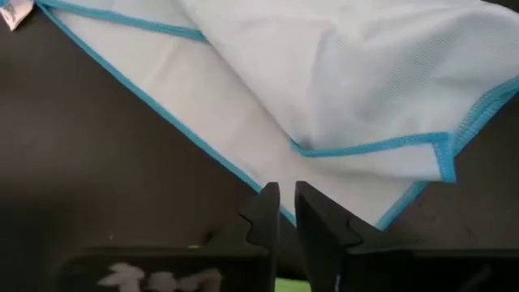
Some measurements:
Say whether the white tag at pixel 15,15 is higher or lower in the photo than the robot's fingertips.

higher

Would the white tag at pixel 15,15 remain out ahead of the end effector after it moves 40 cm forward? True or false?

false

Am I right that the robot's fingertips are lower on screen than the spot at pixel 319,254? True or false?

false

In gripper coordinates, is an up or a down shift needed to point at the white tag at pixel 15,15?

up

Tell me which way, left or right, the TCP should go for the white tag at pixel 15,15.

left

